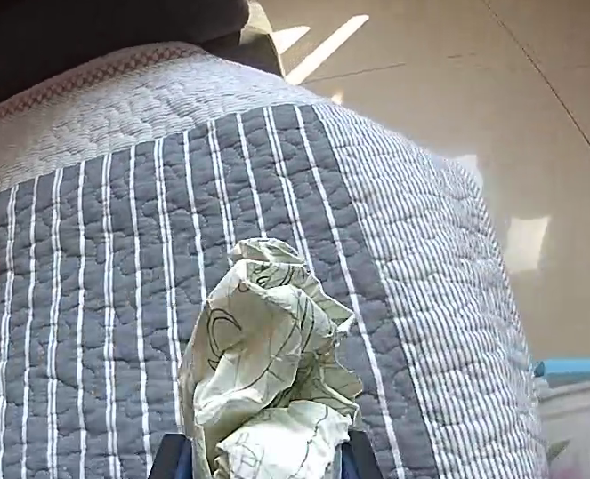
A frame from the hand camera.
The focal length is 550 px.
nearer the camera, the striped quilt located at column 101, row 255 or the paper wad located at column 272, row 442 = paper wad
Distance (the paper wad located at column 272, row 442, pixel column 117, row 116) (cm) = 39.5
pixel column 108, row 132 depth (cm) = 43.3
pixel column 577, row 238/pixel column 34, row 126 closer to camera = pixel column 34, row 126
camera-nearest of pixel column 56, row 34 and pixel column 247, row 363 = pixel column 247, row 363
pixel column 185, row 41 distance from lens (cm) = 52.3
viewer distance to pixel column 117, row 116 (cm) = 44.2
